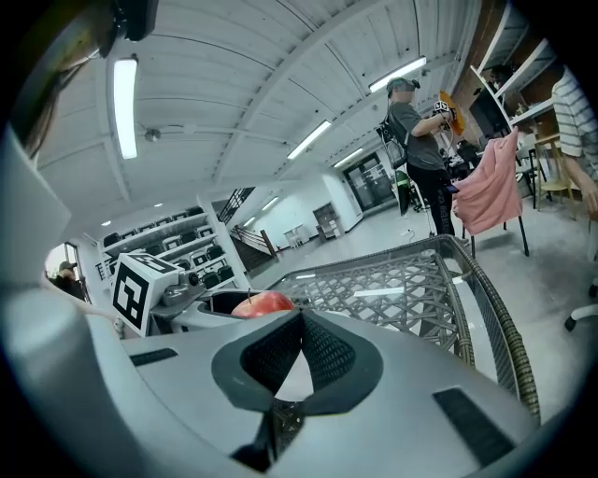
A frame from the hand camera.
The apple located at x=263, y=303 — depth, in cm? Around 14.8 cm.
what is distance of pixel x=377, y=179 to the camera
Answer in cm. I'd say 484.6 cm.
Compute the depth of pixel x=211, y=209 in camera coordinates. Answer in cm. That's 274.8 cm.
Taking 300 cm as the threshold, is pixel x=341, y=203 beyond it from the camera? yes
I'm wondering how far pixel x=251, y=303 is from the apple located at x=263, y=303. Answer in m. Somewhere around 0.014 m.
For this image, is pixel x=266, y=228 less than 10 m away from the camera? yes
